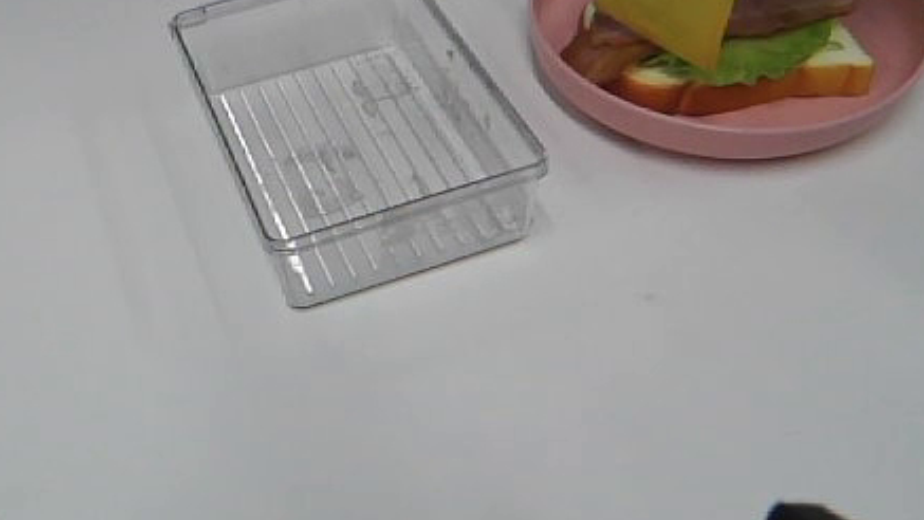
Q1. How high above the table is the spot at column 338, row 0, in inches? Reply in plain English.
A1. It's 1.3 inches up.

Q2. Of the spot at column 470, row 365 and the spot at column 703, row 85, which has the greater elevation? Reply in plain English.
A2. The spot at column 703, row 85 is higher.

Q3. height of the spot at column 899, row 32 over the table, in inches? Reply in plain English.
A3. Its height is 0.8 inches.

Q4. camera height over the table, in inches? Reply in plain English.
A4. The camera is at 14.0 inches.

